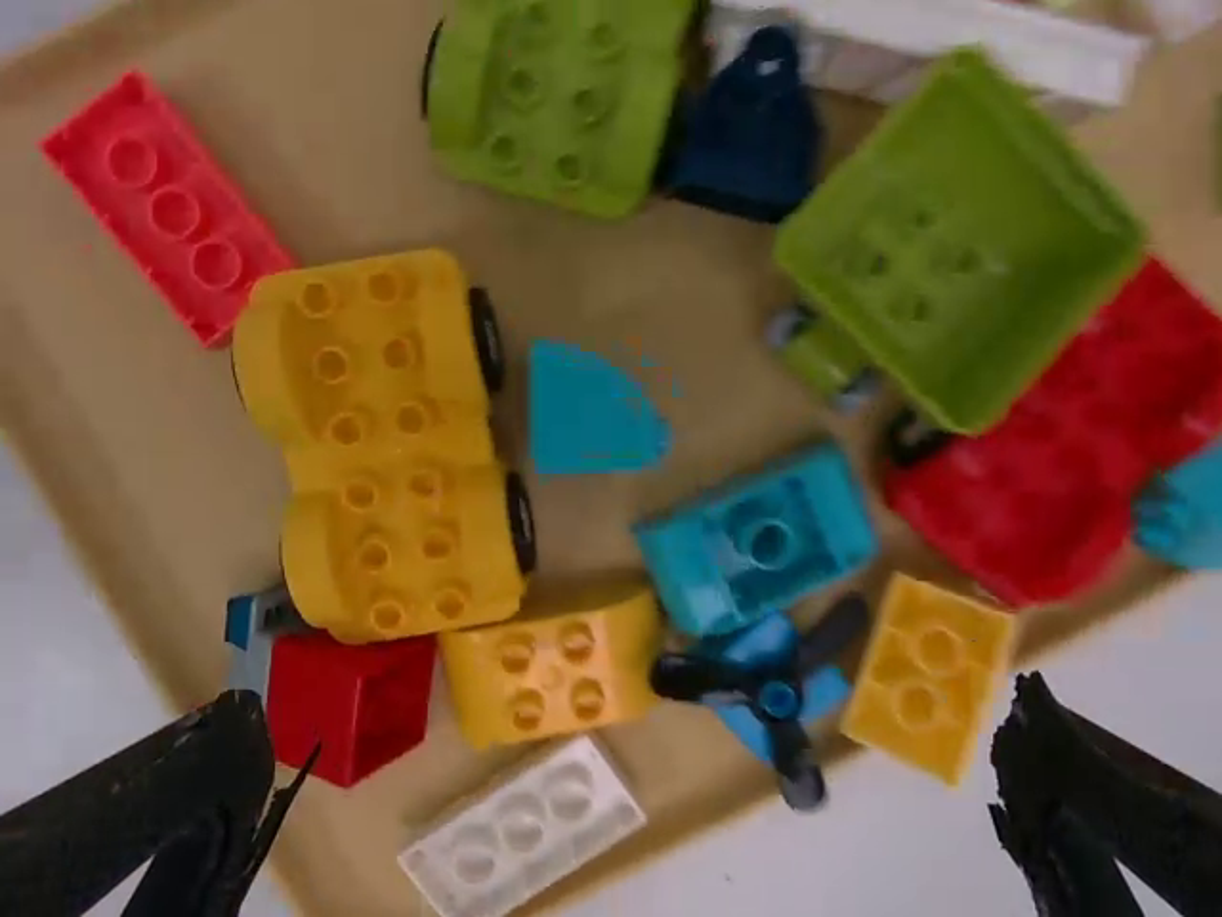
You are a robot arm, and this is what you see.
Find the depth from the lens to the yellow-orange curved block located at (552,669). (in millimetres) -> Roughly 201 millimetres from the viewpoint.
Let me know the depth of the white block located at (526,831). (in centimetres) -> Somewhere near 21.4 centimetres.
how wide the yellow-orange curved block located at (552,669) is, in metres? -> Close to 0.041 metres.
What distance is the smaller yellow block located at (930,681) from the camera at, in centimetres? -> It's about 19.8 centimetres away.
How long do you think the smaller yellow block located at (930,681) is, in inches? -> My estimate is 1.9 inches.
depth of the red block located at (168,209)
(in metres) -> Depth: 0.195 metres.
